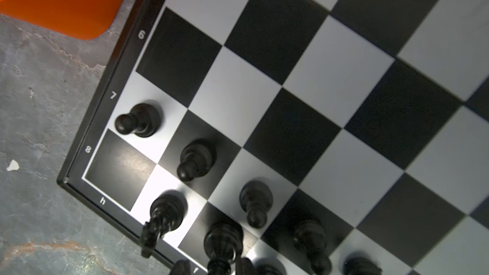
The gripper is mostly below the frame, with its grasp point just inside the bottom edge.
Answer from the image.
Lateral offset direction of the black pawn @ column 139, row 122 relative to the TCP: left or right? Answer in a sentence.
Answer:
Aligning the TCP with the black pawn @ column 139, row 122 requires a shift to the left.
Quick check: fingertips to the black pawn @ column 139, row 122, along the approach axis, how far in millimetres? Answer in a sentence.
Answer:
Ignoring sideways offset, the black pawn @ column 139, row 122 is ahead of the fingertips along the gripper's pointing direction by 30 millimeters.
